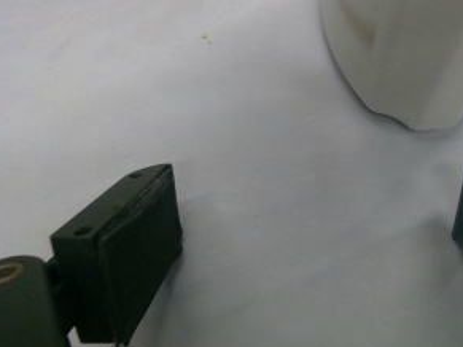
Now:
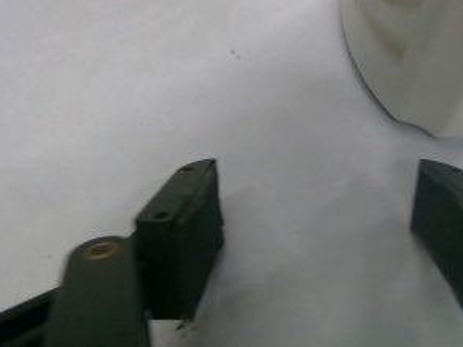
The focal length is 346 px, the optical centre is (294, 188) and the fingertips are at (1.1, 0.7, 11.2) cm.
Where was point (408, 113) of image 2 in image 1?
[382, 104]
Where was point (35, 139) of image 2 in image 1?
out of view
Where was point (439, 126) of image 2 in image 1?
[416, 117]
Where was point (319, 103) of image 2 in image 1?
[291, 92]
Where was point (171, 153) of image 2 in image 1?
[132, 142]
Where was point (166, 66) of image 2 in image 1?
[134, 50]
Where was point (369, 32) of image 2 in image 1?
[343, 17]
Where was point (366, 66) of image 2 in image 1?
[341, 53]
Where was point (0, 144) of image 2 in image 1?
out of view
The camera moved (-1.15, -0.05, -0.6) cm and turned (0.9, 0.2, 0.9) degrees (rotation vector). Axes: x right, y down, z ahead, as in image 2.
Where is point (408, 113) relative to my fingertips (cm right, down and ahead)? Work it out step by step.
Same point in image 1: (382, 104)
Lens distortion: small
With the camera's turn undone = (382, 104) rotated by (-0.9, -0.2, -0.9) degrees = (379, 108)
Shift in x = 379 − 408 = -29 px
Pixels from centre = 379 − 294 = 85 px
Depth = (focal length × move right − pixels from centre × move ahead) / shift = (346 × (-1.15) − 85 × (-0.6)) / (-29) = (-397.9 − (-51)) / (-29) = -346.9 / (-29) = 12.0 cm
Right of the camera = (x − centre x) × depth / focal length = (408 − 294) × 12.0 / 346 = 4.0 cm
Down from the camera = (y − centre y) × depth / focal length = (113 − 188) × 12.0 / 346 = -2.6 cm
From the fingertips = (right, down, depth) − fingertips = (4.0, -2.6, 12.0) − (1.1, 0.7, 11.2) = (2.9, -3.3, 0.8) cm
Is that point where the fingertips would close? no
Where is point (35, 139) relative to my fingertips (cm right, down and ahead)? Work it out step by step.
Same point in image 1: out of view, so can't triangulate
Estimated depth ≈ 12.2 cm
Right of the camera = (x − centre x) × depth / focal length = (35 − 294) × 12.2 / 346 = -9.1 cm
Down from the camera = (y − centre y) × depth / focal length = (139 − 188) × 12.2 / 346 = -1.7 cm
From the fingertips = (right, down, depth) − fingertips = (-9.1, -1.7, 12.2) − (1.1, 0.7, 11.2) = (-10.2, -2.4, 1.0) cm
Is that point where the fingertips would close? no
